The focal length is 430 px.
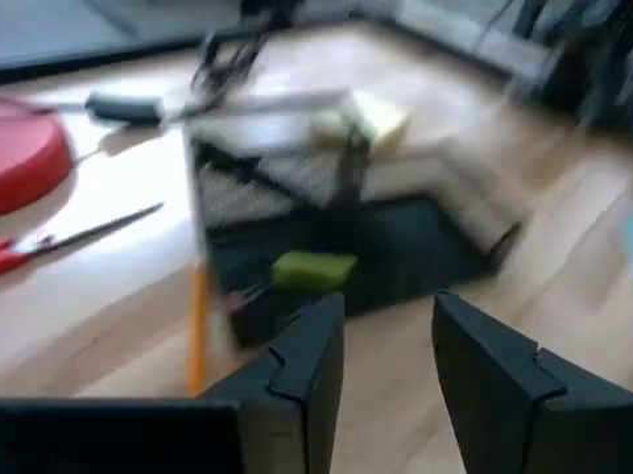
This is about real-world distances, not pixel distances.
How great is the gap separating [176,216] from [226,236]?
0.141ft

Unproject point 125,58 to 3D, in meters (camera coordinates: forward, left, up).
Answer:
(0.511, 0.217, 0.205)

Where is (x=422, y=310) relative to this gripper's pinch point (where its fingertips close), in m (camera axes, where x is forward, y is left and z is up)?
(0.174, -0.051, -0.029)

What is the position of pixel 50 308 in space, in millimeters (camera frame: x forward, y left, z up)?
(262, 154, -42)

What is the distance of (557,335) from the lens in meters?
0.275

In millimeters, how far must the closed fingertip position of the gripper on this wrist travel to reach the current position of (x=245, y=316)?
175

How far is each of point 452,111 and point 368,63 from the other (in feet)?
0.495

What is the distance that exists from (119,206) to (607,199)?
444 millimetres

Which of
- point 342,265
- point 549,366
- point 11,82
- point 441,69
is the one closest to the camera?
point 549,366

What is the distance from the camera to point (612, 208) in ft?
1.282

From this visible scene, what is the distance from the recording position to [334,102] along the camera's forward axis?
0.494m

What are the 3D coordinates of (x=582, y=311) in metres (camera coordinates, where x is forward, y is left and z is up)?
(0.292, -0.193, -0.054)

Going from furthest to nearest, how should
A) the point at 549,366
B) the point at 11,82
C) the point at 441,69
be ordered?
the point at 441,69
the point at 11,82
the point at 549,366

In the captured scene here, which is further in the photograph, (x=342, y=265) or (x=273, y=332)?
(x=342, y=265)

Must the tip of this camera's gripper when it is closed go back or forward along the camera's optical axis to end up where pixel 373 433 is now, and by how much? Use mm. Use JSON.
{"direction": "forward", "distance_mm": 112}

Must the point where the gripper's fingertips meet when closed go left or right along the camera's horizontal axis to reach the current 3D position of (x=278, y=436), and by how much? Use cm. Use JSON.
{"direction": "left", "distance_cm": 2.4}

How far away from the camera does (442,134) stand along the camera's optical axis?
18.34 inches

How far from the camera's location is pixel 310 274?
0.284m

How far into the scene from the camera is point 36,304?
26.3 cm

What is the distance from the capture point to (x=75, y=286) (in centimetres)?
27.5

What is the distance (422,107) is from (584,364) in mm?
352

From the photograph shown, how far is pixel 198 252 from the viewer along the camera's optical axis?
304 millimetres

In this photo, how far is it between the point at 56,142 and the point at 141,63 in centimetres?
21.0

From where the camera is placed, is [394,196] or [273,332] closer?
[273,332]

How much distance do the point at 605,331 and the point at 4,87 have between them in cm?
57.1

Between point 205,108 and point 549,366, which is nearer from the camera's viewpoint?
point 549,366

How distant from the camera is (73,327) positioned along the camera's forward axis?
0.254 meters
